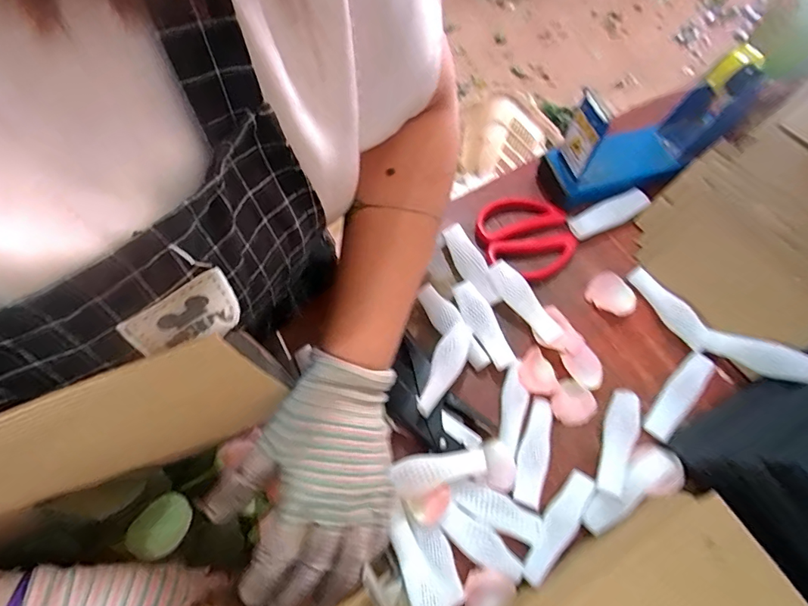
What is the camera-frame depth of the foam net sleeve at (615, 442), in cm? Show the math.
Edges: (626, 389), (613, 496)
Actual size across the view ≈ 9.1 cm
Size in pixels = √((626 - 613)² + (496 - 389)²) = 108 px
Focal length ≈ 460 px
Depth = focal length × actual size / size in pixels = 460 × 9.1 / 108 = 38.8 cm
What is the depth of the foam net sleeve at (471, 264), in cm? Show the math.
Edges: (453, 223), (494, 305)
Actual size across the view ≈ 9.0 cm
Size in pixels = √((494 - 453)² + (305 - 223)²) = 92 px
Depth = focal length × actual size / size in pixels = 460 × 9.0 / 92 = 45.0 cm
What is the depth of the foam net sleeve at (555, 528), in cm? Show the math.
Edges: (582, 472), (532, 587)
Actual size across the view ≈ 9.7 cm
Size in pixels = √((582 - 532)² + (587 - 472)²) = 125 px
Depth = focal length × actual size / size in pixels = 460 × 9.7 / 125 = 35.7 cm
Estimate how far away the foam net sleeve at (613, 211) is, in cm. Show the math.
Edges: (571, 232), (647, 196)
Actual size across the view ≈ 8.8 cm
Size in pixels = √((647 - 571)² + (232 - 196)²) = 84 px
Depth = focal length × actual size / size in pixels = 460 × 8.8 / 84 = 48.2 cm
